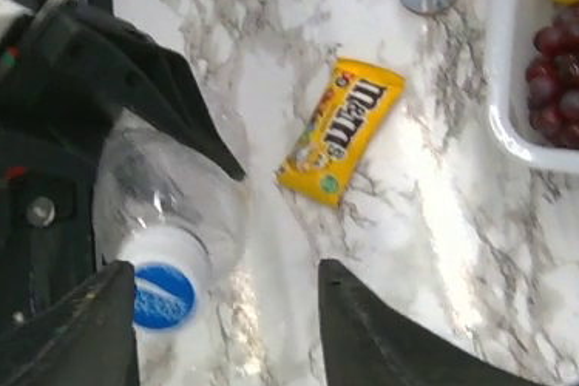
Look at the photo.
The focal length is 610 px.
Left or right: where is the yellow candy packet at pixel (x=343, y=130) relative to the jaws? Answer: From what I can see, right.
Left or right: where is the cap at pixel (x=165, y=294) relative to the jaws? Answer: From what I can see, left.
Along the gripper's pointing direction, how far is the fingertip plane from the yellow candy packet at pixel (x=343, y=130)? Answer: Estimated 280 mm.
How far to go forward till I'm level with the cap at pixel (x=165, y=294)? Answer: That'd be 17 mm.
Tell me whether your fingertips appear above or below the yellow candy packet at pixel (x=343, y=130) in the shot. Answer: In the shot, the fingertips are below the yellow candy packet at pixel (x=343, y=130).
